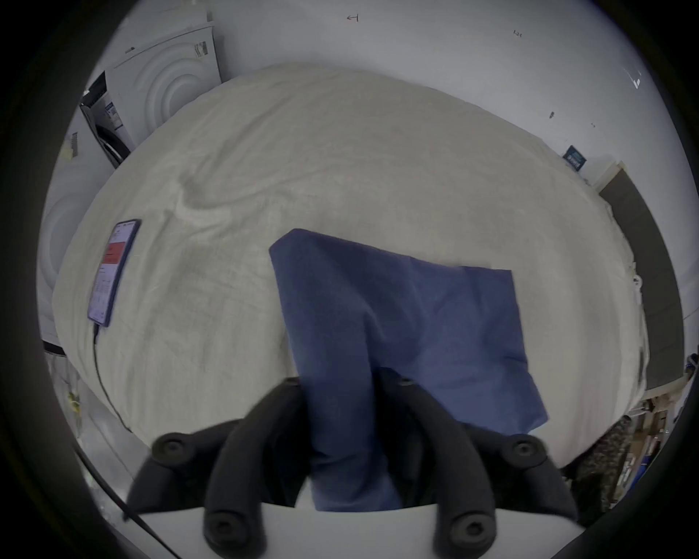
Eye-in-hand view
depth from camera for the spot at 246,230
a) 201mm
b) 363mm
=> a
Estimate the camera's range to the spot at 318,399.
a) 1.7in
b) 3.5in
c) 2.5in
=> b
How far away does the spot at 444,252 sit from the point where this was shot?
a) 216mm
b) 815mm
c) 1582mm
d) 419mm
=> a
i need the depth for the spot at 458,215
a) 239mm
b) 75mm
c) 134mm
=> a
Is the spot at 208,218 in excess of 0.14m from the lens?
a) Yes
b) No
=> a
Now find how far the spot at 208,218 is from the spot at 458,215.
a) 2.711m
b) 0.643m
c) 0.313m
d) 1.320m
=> c
